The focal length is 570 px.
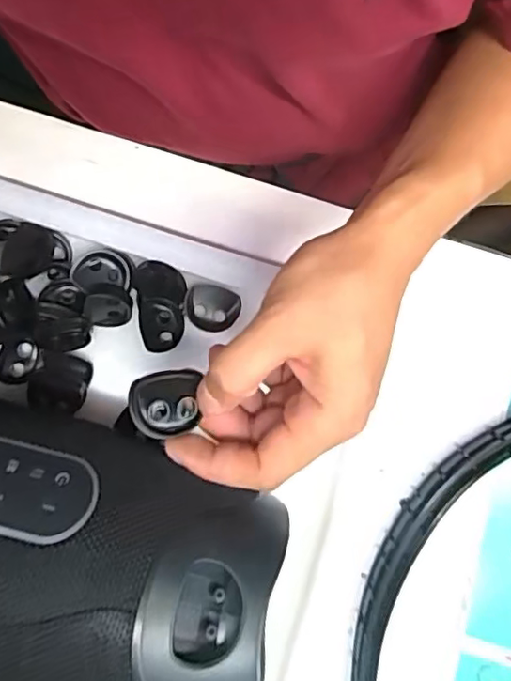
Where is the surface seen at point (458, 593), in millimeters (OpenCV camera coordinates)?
(130, 150, 414)

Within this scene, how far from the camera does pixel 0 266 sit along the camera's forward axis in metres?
0.369

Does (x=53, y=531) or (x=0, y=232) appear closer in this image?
(x=53, y=531)

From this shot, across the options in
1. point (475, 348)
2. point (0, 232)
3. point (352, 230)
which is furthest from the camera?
point (475, 348)

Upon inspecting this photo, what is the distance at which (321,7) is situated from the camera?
21.5cm

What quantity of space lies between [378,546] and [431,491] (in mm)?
52

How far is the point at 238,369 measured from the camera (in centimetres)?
25.6

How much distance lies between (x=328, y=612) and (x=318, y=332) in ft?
0.773

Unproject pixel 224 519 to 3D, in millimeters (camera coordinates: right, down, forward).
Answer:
(-14, 78, 304)

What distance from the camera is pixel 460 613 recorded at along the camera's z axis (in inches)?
16.33

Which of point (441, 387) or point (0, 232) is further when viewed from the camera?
point (441, 387)

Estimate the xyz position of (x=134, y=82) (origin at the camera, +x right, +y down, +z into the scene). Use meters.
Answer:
(-0.071, -0.150, 0.304)

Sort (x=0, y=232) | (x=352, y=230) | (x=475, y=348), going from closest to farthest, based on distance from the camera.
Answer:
(x=352, y=230) < (x=0, y=232) < (x=475, y=348)

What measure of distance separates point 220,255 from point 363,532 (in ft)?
0.671

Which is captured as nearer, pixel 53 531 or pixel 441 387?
pixel 53 531

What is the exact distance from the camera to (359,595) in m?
0.415

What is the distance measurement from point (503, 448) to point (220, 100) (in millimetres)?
279

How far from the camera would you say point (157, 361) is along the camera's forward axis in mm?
389

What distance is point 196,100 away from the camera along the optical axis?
30.6 cm

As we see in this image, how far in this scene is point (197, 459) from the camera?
0.911 ft

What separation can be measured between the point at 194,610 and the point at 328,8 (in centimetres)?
26.6

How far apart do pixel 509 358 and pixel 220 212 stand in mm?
226

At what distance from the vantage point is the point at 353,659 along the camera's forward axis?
16.27 inches
